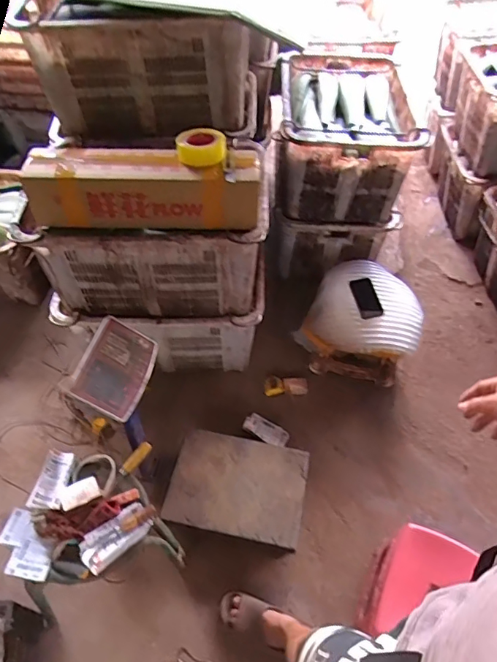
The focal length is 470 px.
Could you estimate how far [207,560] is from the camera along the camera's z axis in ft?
4.59

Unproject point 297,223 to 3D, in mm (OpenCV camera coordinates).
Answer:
(201, -437, 1916)

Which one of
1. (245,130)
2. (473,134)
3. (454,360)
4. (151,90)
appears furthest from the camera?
(473,134)

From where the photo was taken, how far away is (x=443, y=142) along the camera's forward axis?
245.1 centimetres

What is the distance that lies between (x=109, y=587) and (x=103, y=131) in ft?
4.64

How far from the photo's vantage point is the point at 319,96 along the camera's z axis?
195.8 cm

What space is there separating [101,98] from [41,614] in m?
1.49

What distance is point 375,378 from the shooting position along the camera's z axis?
182.3 centimetres

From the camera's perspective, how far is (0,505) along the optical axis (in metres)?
1.53

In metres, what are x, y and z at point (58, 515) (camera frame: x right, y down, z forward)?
(-0.447, 0.433, 1.101)

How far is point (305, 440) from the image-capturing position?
1.69 m

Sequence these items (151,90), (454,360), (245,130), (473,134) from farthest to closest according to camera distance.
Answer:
(473,134) > (454,360) > (245,130) > (151,90)

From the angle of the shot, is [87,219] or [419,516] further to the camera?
[419,516]

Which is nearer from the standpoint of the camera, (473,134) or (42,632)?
(42,632)

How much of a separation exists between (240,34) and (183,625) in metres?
1.67

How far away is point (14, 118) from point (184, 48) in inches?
61.00

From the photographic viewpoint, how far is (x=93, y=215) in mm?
1239

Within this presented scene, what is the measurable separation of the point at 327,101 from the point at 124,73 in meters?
0.94

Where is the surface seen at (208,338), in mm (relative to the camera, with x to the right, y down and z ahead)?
(-138, 27, 1621)

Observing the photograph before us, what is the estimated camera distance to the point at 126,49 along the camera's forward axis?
1.29 m

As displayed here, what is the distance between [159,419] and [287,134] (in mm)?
1110

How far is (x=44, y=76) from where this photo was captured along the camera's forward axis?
4.700 feet

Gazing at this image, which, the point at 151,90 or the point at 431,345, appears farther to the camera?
the point at 431,345
